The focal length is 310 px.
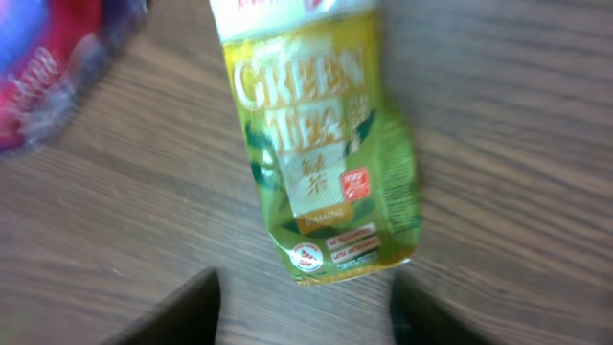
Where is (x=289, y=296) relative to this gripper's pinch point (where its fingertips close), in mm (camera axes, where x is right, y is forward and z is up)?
(-9, 103, -45)

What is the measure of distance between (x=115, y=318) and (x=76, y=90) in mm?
176

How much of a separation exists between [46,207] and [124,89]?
110 millimetres

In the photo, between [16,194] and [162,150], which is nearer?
[162,150]

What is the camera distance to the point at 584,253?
15.6cm

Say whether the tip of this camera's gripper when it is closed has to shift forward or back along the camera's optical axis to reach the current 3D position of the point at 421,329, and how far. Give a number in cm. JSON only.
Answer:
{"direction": "back", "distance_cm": 2.5}

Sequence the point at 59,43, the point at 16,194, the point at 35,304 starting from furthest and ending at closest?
the point at 35,304
the point at 16,194
the point at 59,43

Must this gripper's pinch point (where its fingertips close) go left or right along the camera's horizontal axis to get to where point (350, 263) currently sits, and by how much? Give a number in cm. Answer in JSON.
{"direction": "right", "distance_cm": 2.1}

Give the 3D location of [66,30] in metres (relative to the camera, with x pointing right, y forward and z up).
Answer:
(-0.090, 0.116, 0.053)

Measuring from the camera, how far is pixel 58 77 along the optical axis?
0.133 metres

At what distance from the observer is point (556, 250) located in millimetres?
158

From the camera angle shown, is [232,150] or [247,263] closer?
[232,150]

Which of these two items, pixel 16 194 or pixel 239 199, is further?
pixel 16 194

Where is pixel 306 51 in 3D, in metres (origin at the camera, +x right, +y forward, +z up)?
(0.001, 0.103, 0.040)

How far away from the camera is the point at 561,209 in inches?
5.92

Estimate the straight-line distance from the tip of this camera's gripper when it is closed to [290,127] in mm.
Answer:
54

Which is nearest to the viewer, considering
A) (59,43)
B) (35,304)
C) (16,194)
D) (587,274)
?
(59,43)

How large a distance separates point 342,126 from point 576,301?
0.167m

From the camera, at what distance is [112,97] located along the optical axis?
17.0 cm

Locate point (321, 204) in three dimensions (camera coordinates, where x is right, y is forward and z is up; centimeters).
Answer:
(0.7, 12.5, -1.3)

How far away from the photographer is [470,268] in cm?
17.0

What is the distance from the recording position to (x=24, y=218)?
0.705ft

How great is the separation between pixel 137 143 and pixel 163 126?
0.021 m

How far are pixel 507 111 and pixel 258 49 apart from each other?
11.4 centimetres

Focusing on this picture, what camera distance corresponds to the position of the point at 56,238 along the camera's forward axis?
216mm

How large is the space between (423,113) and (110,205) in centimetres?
19.3

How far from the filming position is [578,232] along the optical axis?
0.153m
